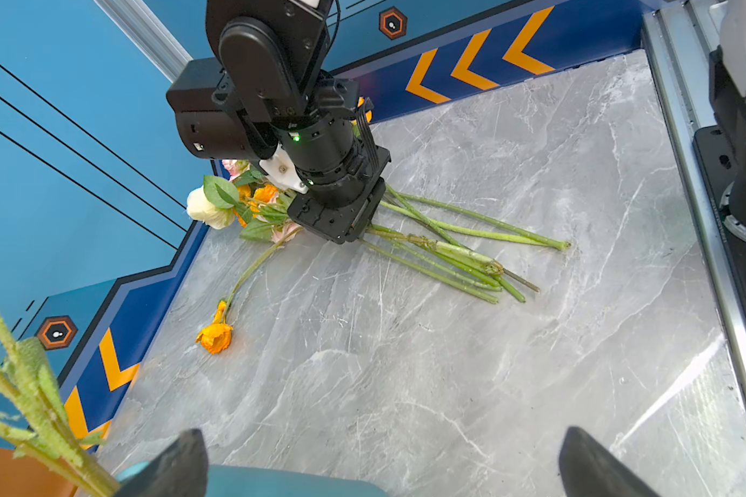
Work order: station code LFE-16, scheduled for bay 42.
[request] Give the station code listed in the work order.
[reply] The station code is LFE-16.
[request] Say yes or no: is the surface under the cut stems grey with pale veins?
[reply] Yes, the surface is grey with pale, marble-like veins.
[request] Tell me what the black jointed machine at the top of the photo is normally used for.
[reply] It is a robot arm, normally used for gripping and moving objects.
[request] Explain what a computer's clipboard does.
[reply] It temporarily holds copied or cut data so that it can be pasted elsewhere.
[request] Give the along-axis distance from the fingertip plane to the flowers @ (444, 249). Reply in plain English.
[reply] To be level with the flowers @ (444, 249), the gripper must still advance 27.7 centimeters.
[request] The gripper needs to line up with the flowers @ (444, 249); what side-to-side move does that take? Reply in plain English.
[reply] The left/right displacement of the flowers @ (444, 249) relative to the tool tip is 6.8 centimeters to the right.
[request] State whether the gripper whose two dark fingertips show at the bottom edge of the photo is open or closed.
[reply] It is open.
